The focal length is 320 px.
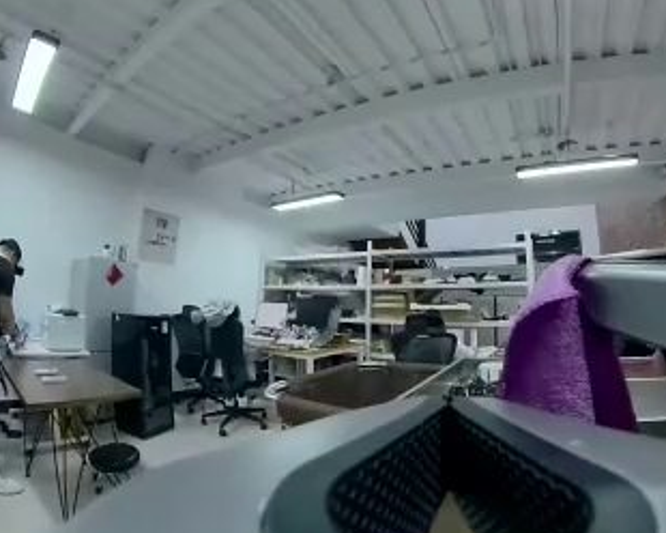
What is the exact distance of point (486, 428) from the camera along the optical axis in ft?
0.264

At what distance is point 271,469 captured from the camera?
7.2cm

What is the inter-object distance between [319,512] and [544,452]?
0.173 feet

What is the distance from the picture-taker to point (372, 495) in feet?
0.247

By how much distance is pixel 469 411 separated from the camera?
3.59 inches

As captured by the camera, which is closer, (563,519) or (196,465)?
(563,519)

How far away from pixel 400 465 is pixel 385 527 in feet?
0.059

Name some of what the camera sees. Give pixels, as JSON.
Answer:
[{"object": "cloth", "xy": [566, 351]}]

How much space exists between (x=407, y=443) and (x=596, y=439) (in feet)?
0.168

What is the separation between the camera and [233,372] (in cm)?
312.6

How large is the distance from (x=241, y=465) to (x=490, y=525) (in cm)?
7.3

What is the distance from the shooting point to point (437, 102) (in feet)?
9.032

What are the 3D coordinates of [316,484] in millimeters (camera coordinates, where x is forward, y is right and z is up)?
(66, -6, -46)

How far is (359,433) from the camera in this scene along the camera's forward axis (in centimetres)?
8.4

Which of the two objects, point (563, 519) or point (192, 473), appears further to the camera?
point (192, 473)

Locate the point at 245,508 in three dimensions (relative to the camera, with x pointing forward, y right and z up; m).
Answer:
(0.059, -0.020, -0.046)

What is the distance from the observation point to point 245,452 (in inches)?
3.15
